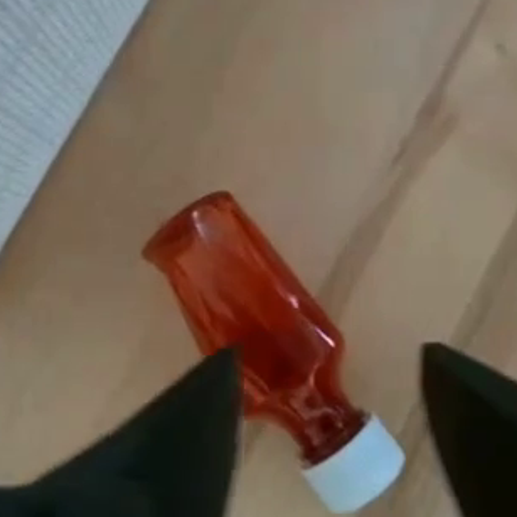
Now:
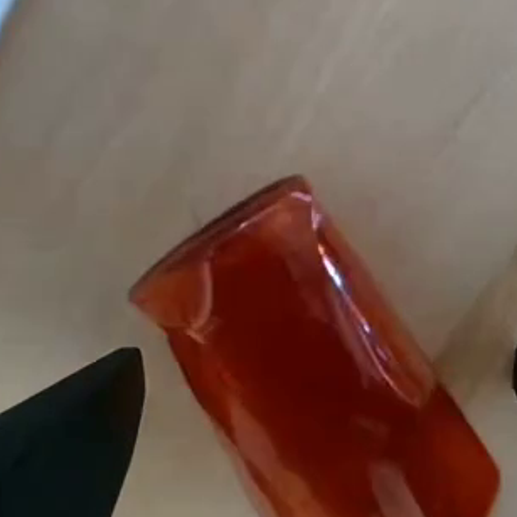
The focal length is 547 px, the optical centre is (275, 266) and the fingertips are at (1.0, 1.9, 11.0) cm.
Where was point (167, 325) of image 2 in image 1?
[164, 268]
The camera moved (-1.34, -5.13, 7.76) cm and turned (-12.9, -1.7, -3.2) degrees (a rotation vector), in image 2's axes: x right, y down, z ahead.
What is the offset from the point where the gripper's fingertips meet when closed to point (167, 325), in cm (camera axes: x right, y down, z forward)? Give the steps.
Match in image 1: (164, 268)
Lens distortion: small
Corrected for the turn = (164, 268) rotated by (12.9, 1.7, 3.2) degrees = (182, 137)
Disparity in y = 137 - 325 = -188 px
Pixels from centre = 137 - 266 = -129 px
Depth = (focal length * move down - pixels from centre * move ahead) / disparity = (547 * (-5.13) - (-129) * 7.76) / (-188) = (-2806.11 - (-1001.04)) / (-188) = -1805.07 / (-188) = 9.6 cm
Right of the camera = (x - centre x) * depth / focal length = (167 - 275) * 9.6 / 547 = -1.9 cm
Down from the camera = (y - centre y) * depth / focal length = (325 - 266) * 9.6 / 547 = 1.0 cm
From the fingertips = (right, down, depth) - fingertips = (-1.9, 1.0, 9.6) - (1.0, 1.9, 11.0) = (-2.9, -0.9, -1.4) cm
Between the fingers? maybe
